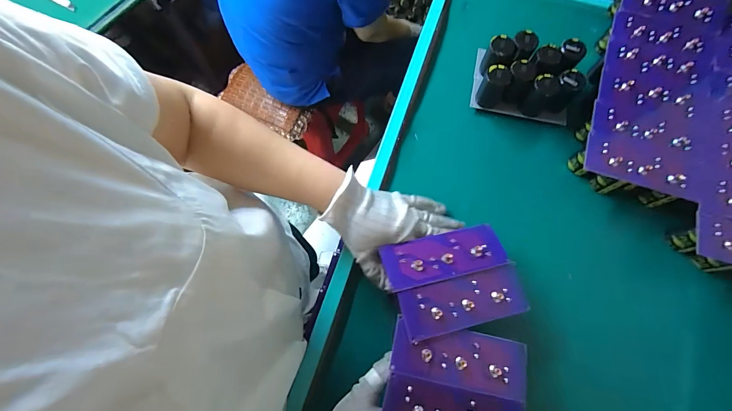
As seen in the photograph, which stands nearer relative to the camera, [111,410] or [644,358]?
[111,410]

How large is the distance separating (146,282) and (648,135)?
1.835 feet

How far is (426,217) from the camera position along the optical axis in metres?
0.409

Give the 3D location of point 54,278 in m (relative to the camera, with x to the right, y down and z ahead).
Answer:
(-0.141, 0.033, 0.150)

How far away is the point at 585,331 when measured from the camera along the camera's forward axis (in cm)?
46.3

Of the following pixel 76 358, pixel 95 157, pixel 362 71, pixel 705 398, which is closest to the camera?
pixel 76 358

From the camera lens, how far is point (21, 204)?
14.7 centimetres

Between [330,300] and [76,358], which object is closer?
[76,358]

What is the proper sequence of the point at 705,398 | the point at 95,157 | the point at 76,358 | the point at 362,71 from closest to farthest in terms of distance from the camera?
the point at 76,358
the point at 95,157
the point at 705,398
the point at 362,71

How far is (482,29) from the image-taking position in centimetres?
54.5

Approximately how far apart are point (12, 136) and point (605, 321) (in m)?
0.612

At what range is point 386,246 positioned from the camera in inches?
14.76

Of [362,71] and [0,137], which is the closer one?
[0,137]

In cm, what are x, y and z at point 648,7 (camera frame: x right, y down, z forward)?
(41.2, -28.9, 48.2)

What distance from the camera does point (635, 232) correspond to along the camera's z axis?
460 millimetres

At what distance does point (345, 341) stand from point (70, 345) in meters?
0.296

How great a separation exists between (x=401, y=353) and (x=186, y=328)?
0.717ft

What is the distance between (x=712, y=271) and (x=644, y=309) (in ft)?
0.293

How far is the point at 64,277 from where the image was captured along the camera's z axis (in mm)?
152

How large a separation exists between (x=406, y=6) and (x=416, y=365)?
52.37 inches

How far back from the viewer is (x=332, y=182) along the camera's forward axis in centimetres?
37.4

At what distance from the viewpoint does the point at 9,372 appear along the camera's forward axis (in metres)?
0.131

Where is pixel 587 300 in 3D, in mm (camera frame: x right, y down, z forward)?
(318, 136, 475)
